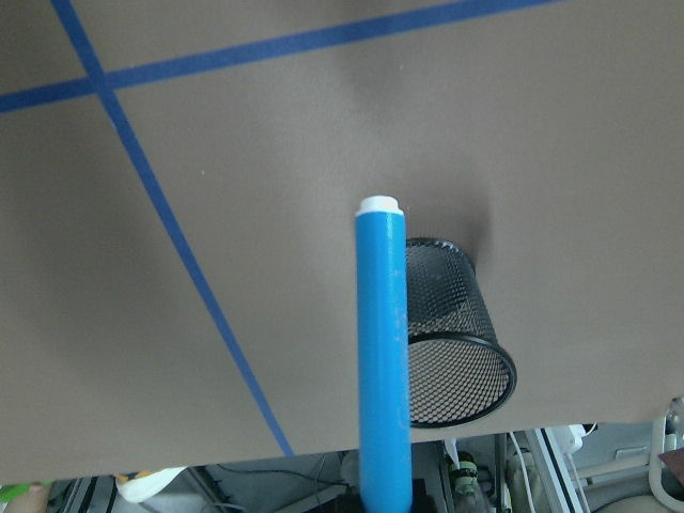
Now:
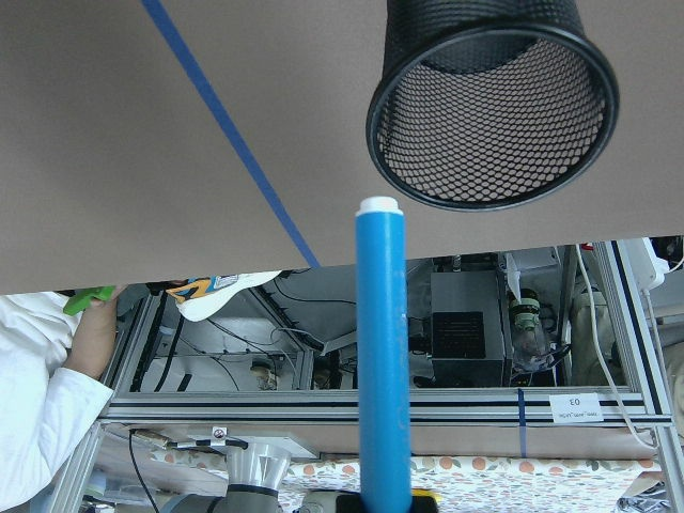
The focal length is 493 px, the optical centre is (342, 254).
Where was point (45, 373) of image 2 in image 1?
out of view
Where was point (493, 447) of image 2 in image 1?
out of view
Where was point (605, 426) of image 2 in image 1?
out of view
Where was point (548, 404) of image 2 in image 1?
out of view
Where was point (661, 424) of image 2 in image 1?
out of view
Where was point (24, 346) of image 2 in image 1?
out of view
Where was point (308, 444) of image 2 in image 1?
out of view
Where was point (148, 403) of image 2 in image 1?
out of view
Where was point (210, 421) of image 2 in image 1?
out of view
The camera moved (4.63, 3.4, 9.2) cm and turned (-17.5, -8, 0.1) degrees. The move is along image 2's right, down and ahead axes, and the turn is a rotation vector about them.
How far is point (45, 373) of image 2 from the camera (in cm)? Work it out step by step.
Same point in image 1: out of view, so can't triangulate
Depth ≈ 108.9 cm
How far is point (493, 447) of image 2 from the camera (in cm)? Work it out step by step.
Same point in image 1: out of view, so can't triangulate
Depth ≈ 105.6 cm
